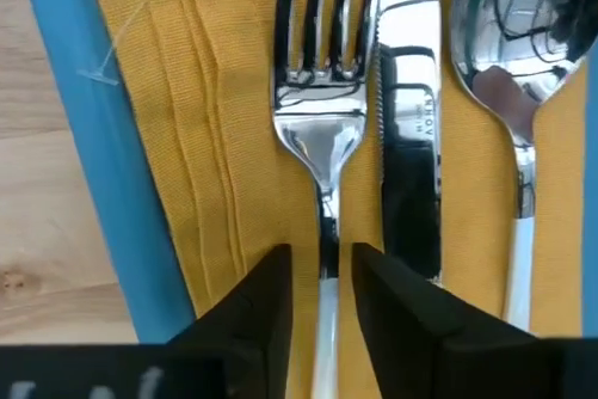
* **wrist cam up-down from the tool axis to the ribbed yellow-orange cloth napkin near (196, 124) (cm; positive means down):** -3.7
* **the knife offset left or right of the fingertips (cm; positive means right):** 2.2
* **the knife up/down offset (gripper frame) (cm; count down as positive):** -4.0
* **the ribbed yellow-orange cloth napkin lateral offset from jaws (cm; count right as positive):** -3.2
